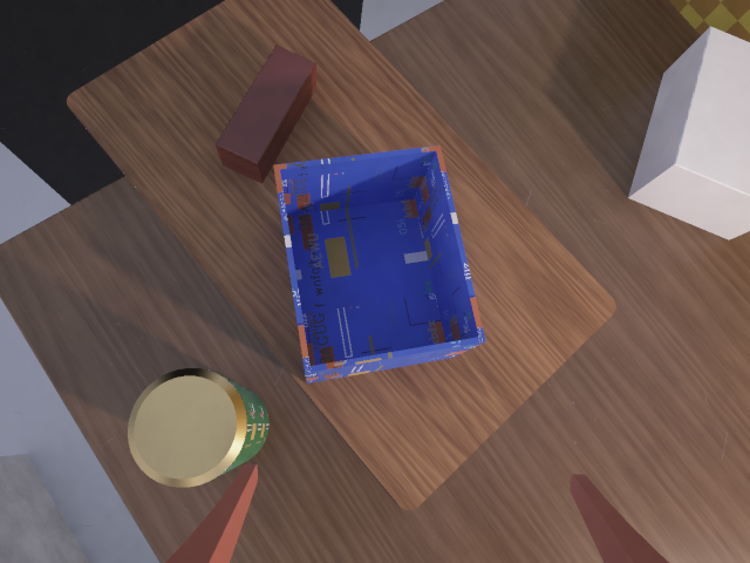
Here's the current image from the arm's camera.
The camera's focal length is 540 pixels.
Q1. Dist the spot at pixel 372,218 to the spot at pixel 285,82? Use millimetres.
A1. 120

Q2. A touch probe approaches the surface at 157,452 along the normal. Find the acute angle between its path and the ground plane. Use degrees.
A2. 90

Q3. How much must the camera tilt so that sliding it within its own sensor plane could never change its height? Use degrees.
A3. 16

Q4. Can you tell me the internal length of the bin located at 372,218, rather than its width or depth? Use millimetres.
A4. 123

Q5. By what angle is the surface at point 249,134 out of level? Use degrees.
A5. 0

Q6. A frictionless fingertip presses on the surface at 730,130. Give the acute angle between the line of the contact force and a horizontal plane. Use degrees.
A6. 90

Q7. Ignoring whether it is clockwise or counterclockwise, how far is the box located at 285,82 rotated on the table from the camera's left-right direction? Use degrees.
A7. 66

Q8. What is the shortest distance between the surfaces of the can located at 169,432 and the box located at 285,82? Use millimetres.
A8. 154

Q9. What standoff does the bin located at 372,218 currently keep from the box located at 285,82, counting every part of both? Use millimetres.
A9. 28

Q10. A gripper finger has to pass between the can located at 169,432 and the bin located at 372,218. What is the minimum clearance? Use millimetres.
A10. 32

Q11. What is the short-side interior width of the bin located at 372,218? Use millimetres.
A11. 101

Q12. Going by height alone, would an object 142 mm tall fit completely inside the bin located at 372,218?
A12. Nope

